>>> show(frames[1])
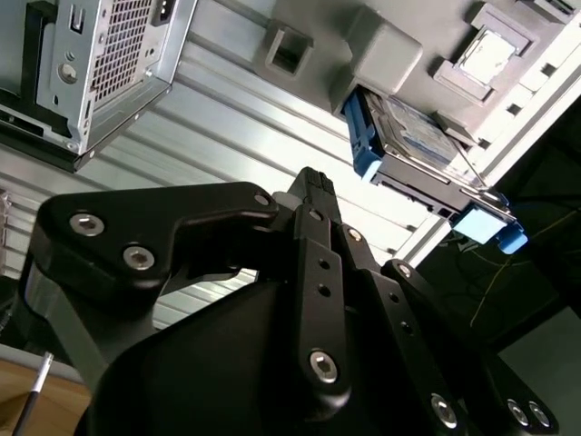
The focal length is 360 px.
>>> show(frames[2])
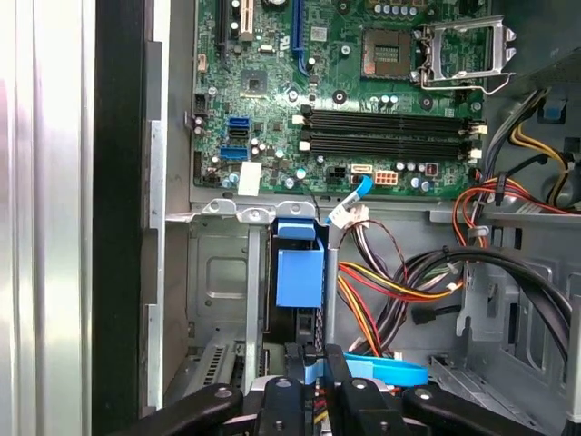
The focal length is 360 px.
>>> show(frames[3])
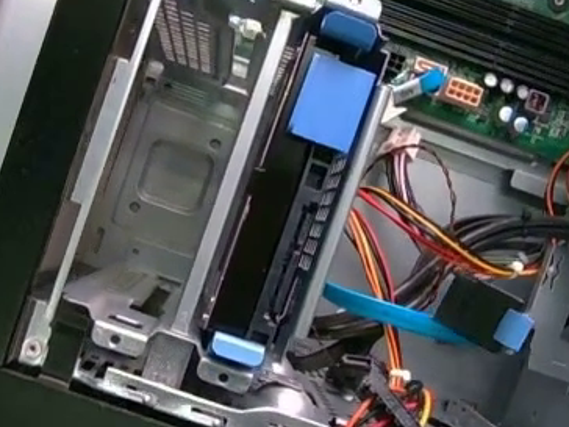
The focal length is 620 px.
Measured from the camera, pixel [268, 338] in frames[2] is 0.169 m away.
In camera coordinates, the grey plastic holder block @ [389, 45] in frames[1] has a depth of 0.180 m.
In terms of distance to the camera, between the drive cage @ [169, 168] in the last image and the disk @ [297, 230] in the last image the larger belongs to the drive cage.
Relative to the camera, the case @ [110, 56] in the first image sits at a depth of 0.216 m.
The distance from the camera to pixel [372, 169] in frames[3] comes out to 0.356 m.
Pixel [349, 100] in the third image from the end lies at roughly 0.299 m from the camera.
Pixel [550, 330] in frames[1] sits 1.515 m from the camera.
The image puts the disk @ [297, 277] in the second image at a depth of 0.164 m.
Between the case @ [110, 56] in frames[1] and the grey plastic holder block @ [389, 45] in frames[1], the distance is 0.164 m.
